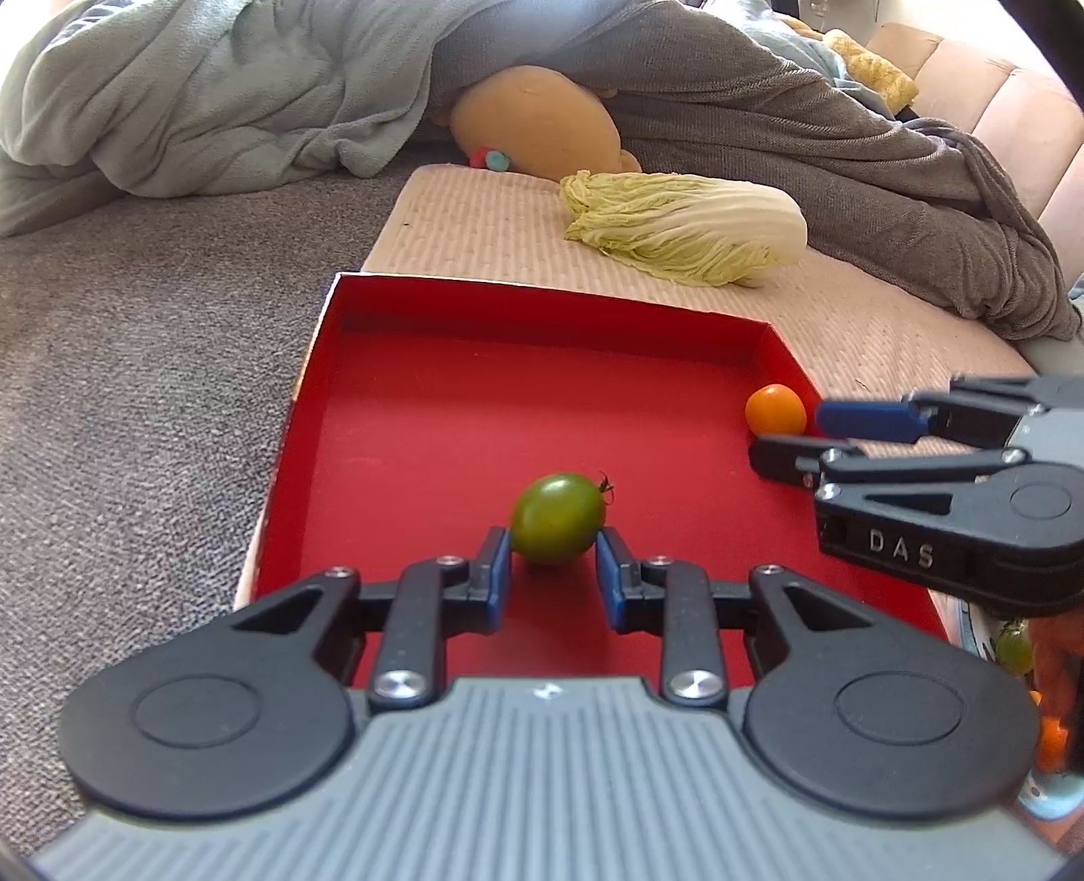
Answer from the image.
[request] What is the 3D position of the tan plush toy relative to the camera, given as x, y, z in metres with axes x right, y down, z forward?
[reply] (-0.013, -0.278, 0.416)
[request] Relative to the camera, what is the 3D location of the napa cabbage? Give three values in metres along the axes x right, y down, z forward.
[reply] (0.100, -0.141, 0.343)
